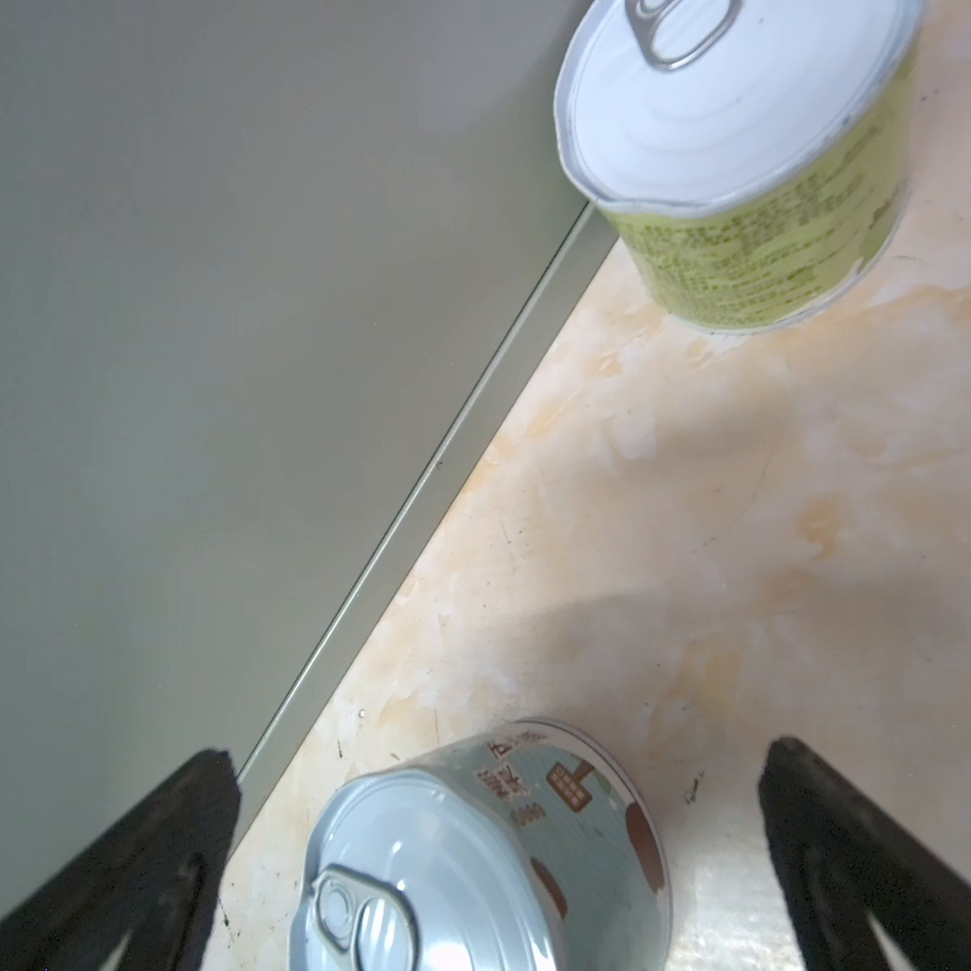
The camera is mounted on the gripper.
Sideways adjustment for the pale-blue can at [481, 858]? Measure in metres. Reply in plain English.

To line the gripper up with the pale-blue can at [481, 858], it needs to move 0.002 metres left.

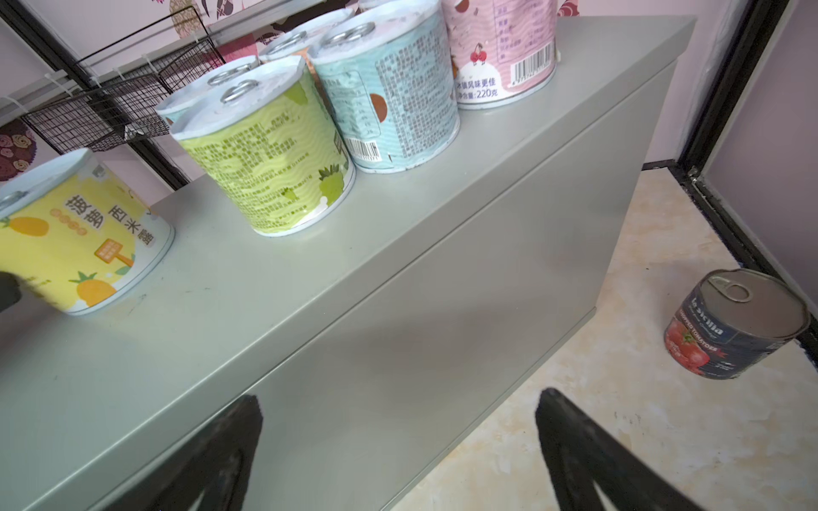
Sideways adjustment for the tomato can at [735, 322]? Measure in metres. Reply in plain English.

To line the gripper up with the tomato can at [735, 322], it needs to move 0.329 metres right.

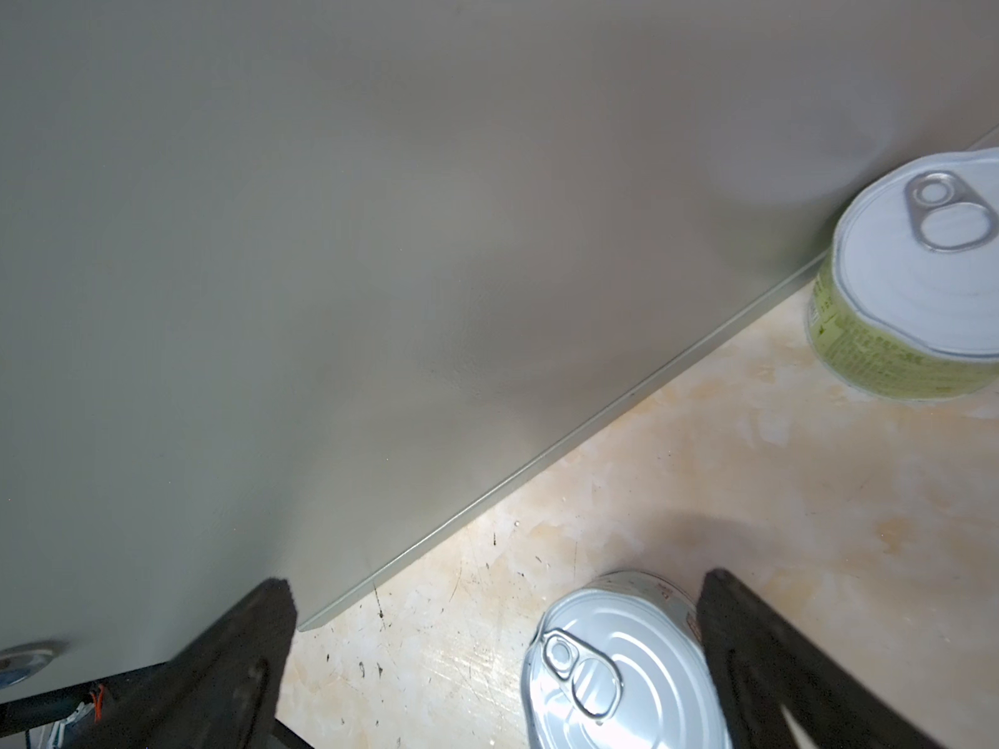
Sideways adjustment for the silver-lidded can at [619, 668]? Measure in metres. Reply in plain English.

To line the gripper up with the silver-lidded can at [619, 668], it needs to move 0.048 metres right.

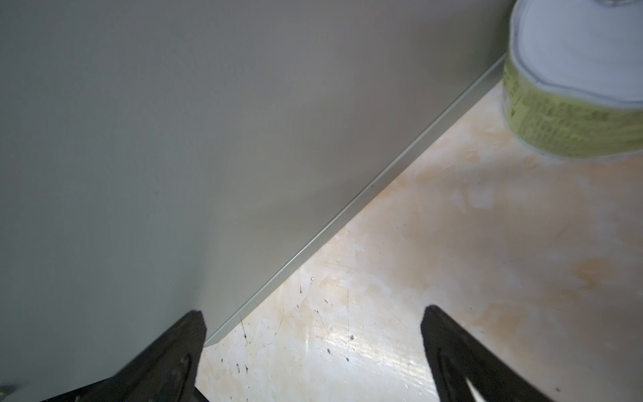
Sideways adjustment for the green-labelled can at [573, 115]? Measure in metres. Reply in plain English.

To line the gripper up with the green-labelled can at [573, 115], it needs to move 0.106 metres right.

